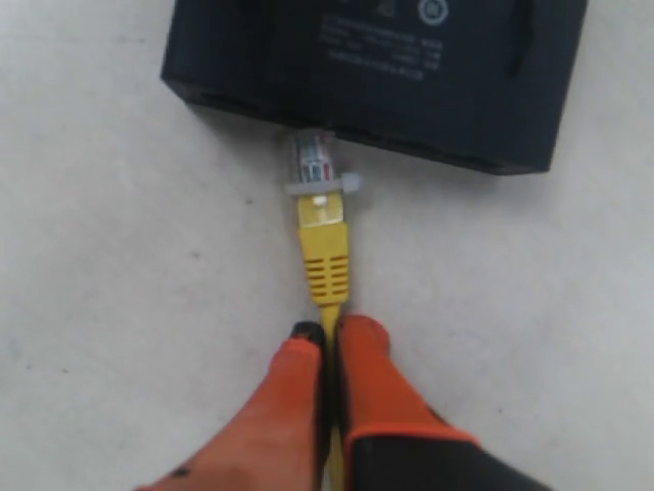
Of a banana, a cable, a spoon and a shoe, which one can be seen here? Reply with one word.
Cable
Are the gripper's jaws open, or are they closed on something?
Closed on something
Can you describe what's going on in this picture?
A gripper with orange-red fingers is holding a yellow cable over a pale, speckled surface. The cable's clear plug points toward the edge of a black box with small pale printing on it.
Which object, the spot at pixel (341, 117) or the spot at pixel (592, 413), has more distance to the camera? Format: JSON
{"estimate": "spot at pixel (592, 413)"}
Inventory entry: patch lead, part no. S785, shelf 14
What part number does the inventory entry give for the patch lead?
S785
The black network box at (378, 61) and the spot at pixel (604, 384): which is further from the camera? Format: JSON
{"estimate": "spot at pixel (604, 384)"}
